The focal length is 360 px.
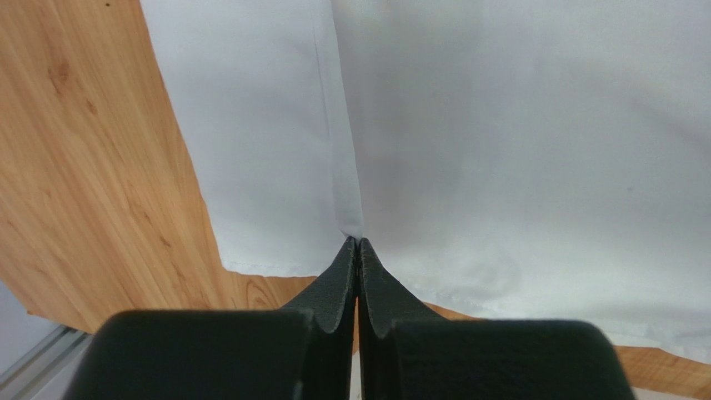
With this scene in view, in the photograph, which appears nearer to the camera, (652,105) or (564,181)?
(652,105)

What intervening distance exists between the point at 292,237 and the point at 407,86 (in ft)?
0.354

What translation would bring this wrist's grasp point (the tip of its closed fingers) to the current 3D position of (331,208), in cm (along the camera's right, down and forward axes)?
(-1.4, -1.7, 3.2)

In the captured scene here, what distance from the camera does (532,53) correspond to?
0.386ft

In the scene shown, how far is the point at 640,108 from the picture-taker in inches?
4.60

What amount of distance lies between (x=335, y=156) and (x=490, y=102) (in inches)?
2.71

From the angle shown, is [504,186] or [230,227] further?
[230,227]

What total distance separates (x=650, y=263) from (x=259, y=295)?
21.8 centimetres

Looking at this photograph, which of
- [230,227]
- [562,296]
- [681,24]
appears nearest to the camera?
[681,24]

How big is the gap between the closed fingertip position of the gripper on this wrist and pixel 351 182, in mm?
34

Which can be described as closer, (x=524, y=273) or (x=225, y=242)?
(x=524, y=273)

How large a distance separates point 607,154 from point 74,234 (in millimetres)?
353

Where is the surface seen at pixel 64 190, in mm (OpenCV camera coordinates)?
(-209, -9, 252)

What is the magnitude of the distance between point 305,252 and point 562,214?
0.131m

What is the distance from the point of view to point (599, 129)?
0.124 meters

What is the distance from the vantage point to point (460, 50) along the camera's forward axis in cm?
12.4

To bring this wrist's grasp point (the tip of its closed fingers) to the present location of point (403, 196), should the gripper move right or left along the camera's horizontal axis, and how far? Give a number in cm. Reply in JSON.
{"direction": "right", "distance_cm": 2.0}

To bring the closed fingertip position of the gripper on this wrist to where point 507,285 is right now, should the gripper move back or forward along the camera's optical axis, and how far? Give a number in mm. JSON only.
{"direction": "forward", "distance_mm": 20}

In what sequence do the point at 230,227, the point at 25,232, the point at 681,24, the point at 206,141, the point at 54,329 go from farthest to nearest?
the point at 54,329
the point at 25,232
the point at 230,227
the point at 206,141
the point at 681,24

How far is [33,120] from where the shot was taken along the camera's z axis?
0.719 ft

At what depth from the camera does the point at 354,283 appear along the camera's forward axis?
100mm

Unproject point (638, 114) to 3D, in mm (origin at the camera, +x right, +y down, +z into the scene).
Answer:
(92, -29, 118)

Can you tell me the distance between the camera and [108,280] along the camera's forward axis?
1.012 ft

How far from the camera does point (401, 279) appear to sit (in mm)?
190

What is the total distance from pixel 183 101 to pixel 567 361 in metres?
0.188

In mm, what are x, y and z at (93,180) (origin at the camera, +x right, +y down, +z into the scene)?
(-176, -15, 235)

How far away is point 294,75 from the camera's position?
148 mm
